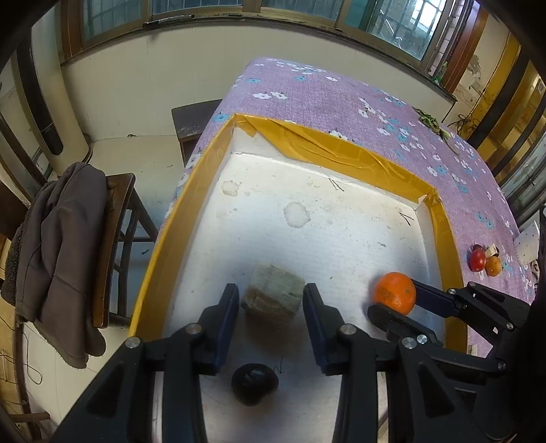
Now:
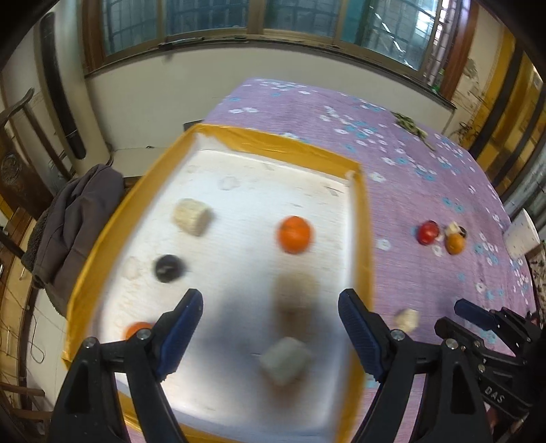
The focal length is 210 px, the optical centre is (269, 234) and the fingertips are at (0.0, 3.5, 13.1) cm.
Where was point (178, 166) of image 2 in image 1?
[212, 184]
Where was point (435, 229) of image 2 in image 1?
[483, 255]
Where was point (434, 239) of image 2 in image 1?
[482, 266]
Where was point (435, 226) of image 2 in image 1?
[482, 251]
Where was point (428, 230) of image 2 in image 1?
[480, 258]
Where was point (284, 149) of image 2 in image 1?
[359, 163]
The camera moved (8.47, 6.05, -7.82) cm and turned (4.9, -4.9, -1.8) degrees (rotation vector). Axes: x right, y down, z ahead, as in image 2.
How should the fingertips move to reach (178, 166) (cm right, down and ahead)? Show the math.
Same point in image 1: (212, 184)
Lens distortion: too large to triangulate
Estimated depth ≈ 23.7 cm
Right of the camera ≈ -11.5 cm
Down from the camera ≈ -8.6 cm
Offset = (right, down, depth) − fingertips = (-11.5, -8.6, 23.7) − (0.0, 3.5, 13.1) = (-11.5, -12.1, 10.6) cm
Between the fingers? no
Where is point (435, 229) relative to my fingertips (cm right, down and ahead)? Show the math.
Same point in image 1: (483, 255)
Lens distortion: too large to triangulate
Estimated depth ≈ 21.8 cm
Right of the camera ≈ 22.3 cm
Down from the camera ≈ -0.8 cm
Offset = (right, down, depth) − fingertips = (22.3, -0.8, 21.8) − (0.0, 3.5, 13.1) = (22.3, -4.3, 8.7) cm
Between the fingers? no
